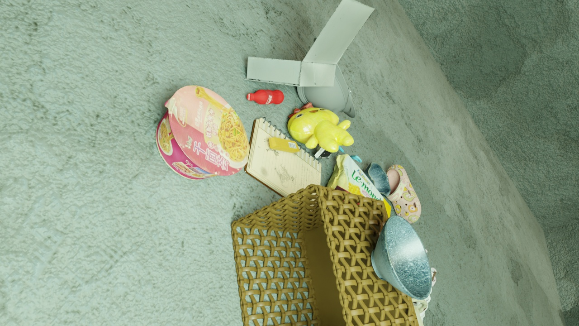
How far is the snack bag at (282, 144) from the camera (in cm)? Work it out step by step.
Edges: (268, 142), (299, 147)
Physical span: about 7.2 cm
Span in pixels = sqrt((299 - 268)^2 + (147 - 142)^2) = 31 px
Focal length: about 420 px
Depth = focal length * physical span / span in pixels = 420 * 7.2 / 31 = 97.5 cm
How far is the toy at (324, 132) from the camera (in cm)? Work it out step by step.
Edges: (287, 126), (353, 138)
Physical span: about 16.6 cm
Span in pixels = sqrt((353 - 287)^2 + (138 - 126)^2) = 67 px
Depth = focal length * physical span / span in pixels = 420 * 16.6 / 67 = 104.1 cm
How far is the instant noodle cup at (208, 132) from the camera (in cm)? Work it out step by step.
Edges: (155, 138), (247, 138)
Physical span: about 16.9 cm
Span in pixels = 247 - 155 = 92 px
Depth = focal length * physical span / span in pixels = 420 * 16.9 / 92 = 77.2 cm
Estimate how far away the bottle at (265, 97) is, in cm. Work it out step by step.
Edges: (246, 96), (284, 96)
Physical span: about 9.3 cm
Span in pixels = 284 - 246 = 38 px
Depth = focal length * physical span / span in pixels = 420 * 9.3 / 38 = 102.8 cm
